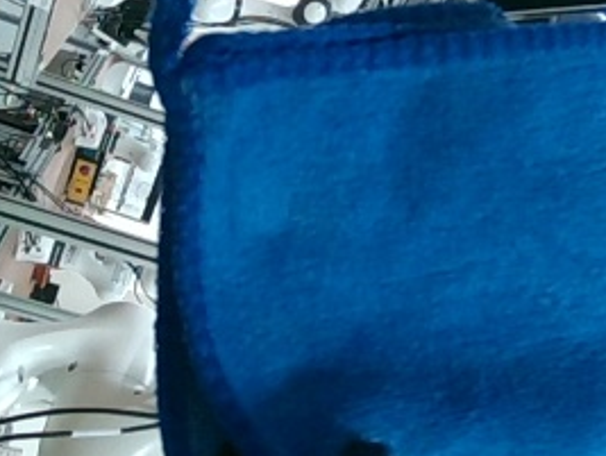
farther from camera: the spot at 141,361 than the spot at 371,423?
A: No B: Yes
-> B
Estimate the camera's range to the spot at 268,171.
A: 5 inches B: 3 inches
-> A
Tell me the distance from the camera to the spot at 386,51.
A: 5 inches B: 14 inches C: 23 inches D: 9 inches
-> A
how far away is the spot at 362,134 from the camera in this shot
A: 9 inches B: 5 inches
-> B
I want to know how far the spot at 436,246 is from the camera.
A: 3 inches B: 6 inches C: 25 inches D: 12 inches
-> B
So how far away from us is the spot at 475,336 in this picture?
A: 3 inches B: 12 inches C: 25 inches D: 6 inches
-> D
